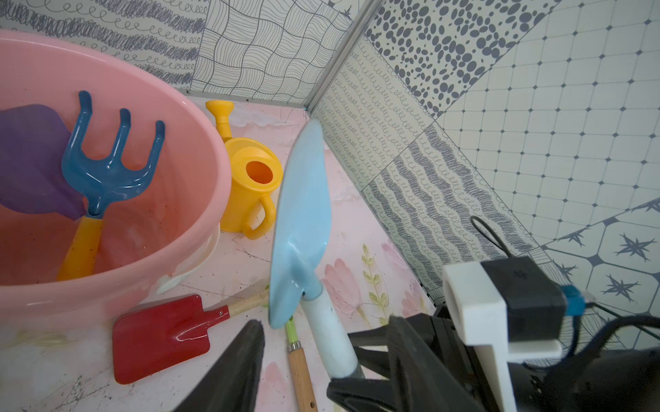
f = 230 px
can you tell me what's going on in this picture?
a black robot gripper is holding a light blue toy trowel over a floral surface, with a pink tub, a yellow watering can and other little garden tools around it.
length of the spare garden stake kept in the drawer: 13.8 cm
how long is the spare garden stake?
the spare garden stake is 13.8 cm long.
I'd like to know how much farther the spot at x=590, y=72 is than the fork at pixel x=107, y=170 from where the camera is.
17.6 cm.
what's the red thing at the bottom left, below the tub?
it's a small red shovel with a wooden handle.
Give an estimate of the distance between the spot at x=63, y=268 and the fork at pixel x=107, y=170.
9.5 cm.
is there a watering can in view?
yes, there's a yellow one.
